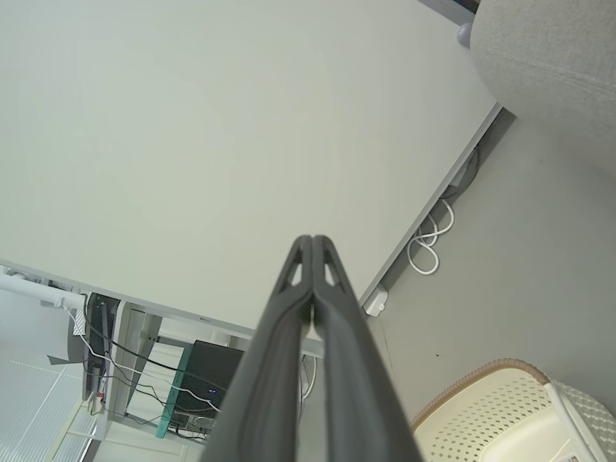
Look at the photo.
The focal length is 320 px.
Operator: Depth of the surface at 127,171 from the viewer in cm? Tell me briefly.
Robot: Roughly 72.2 cm.
Operator: Depth of the surface at 63,202 from the viewer in cm? Tell me briefly.
Robot: Maybe 75.8 cm.
Operator: Please tell me the depth of the surface at 609,256 as seen from the camera. Give it in cm. Tell me briefly.
Robot: Looks like 43.8 cm.
